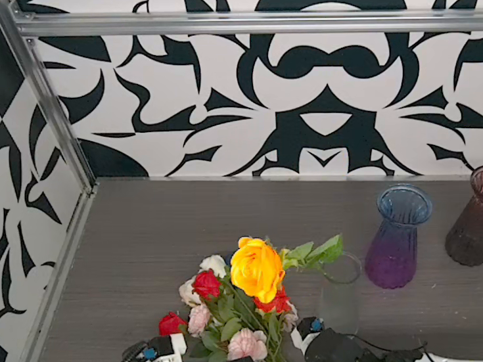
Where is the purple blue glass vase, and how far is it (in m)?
(403, 208), 0.938 m
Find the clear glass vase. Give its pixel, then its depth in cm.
(340, 296), 88.5 cm
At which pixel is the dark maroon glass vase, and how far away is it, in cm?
(471, 237), 102.2 cm
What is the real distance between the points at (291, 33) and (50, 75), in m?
0.524
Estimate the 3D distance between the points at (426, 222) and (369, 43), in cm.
40.2
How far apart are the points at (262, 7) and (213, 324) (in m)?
0.614
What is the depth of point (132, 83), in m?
1.081
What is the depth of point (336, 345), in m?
0.651
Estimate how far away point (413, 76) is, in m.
1.081
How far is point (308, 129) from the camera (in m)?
1.178
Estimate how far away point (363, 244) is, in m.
1.032
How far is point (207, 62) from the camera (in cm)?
104.5
